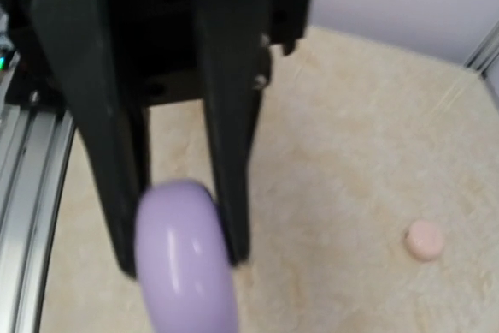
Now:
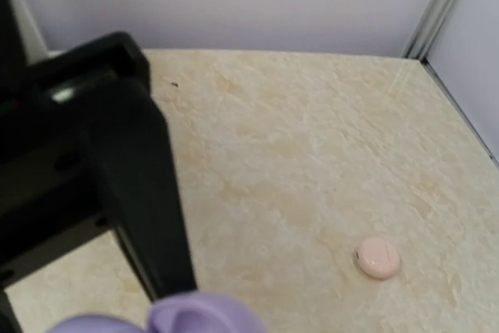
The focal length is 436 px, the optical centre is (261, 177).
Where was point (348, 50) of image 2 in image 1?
[414, 50]
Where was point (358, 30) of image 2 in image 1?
[428, 32]
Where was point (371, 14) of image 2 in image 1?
[444, 19]
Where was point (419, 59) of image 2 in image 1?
[480, 71]
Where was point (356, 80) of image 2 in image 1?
[421, 79]
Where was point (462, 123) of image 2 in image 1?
out of view
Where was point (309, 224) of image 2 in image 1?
[366, 198]
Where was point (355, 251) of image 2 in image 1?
[406, 229]
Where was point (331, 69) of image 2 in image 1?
[399, 63]
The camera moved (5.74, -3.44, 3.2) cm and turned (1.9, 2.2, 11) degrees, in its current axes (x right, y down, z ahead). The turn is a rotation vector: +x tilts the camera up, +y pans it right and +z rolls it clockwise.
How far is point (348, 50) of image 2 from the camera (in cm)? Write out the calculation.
Match in image 1: (414, 50)
Lens distortion: too large to triangulate
Depth ≈ 83.2 cm
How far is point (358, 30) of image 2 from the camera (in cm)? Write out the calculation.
Match in image 1: (428, 32)
Lens distortion: too large to triangulate
Depth ≈ 79.7 cm
